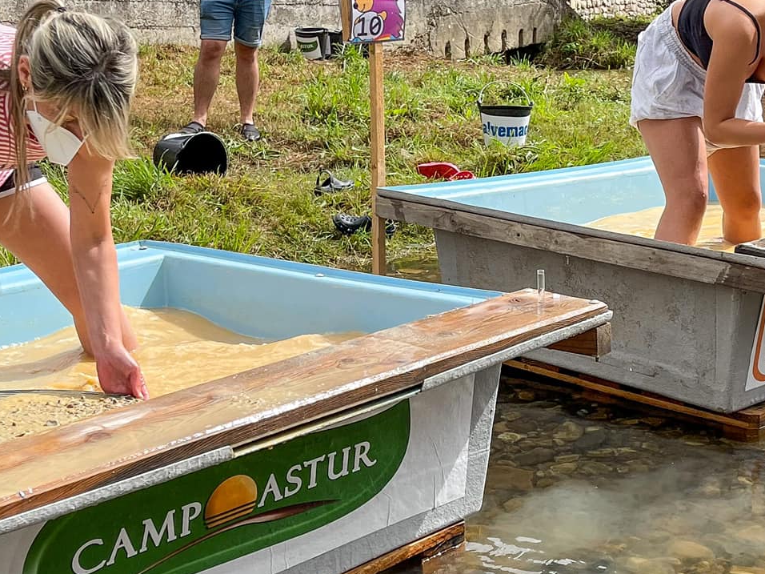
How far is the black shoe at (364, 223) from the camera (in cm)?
664.1
